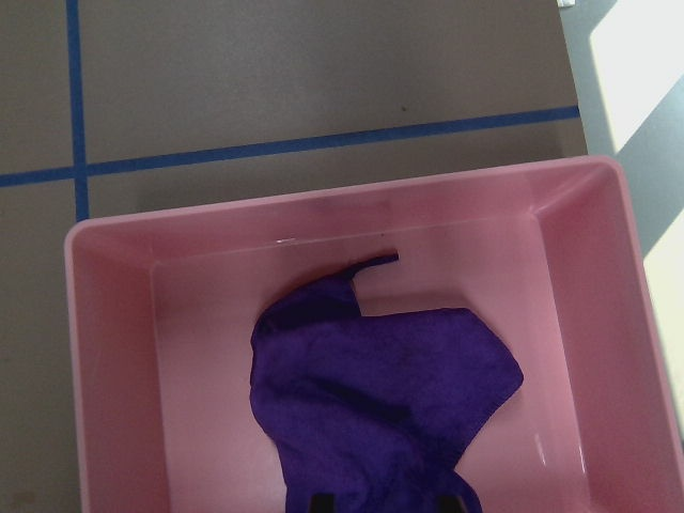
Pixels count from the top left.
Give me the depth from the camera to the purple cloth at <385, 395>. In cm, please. Approx. 35 centimetres
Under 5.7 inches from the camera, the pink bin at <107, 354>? Nope
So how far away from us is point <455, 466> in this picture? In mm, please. Approx. 357 millimetres
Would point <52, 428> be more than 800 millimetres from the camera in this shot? Nope
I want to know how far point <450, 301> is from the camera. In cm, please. Approx. 38 centimetres
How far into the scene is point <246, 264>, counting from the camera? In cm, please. Approx. 38 centimetres
